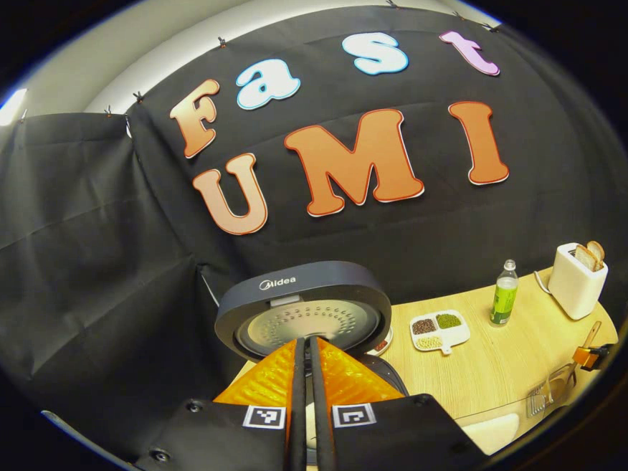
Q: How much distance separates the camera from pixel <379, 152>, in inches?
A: 22.9 inches.
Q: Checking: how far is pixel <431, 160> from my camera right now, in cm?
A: 56.0 centimeters.
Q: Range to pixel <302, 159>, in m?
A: 0.655 meters.
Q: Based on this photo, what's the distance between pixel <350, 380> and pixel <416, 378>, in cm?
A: 45.9 centimeters.
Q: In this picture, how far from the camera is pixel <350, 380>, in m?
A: 0.089 meters.
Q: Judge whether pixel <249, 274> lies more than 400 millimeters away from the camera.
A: Yes.
